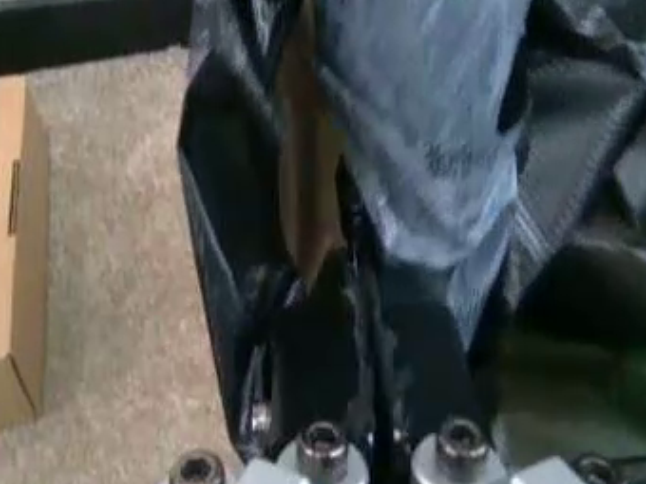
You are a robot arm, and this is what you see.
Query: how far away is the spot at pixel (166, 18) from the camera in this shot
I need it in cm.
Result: That's 54 centimeters.
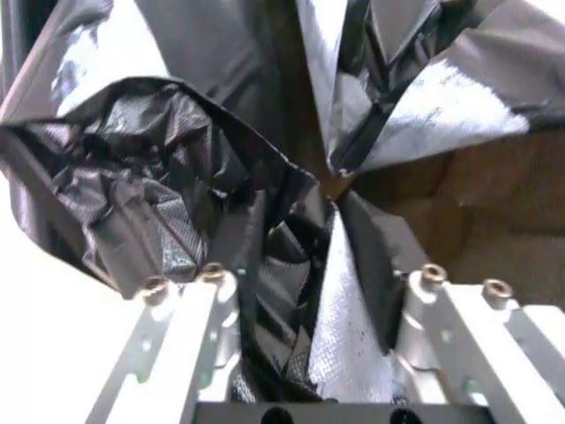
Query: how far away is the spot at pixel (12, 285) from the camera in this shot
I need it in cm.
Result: That's 23 centimeters.
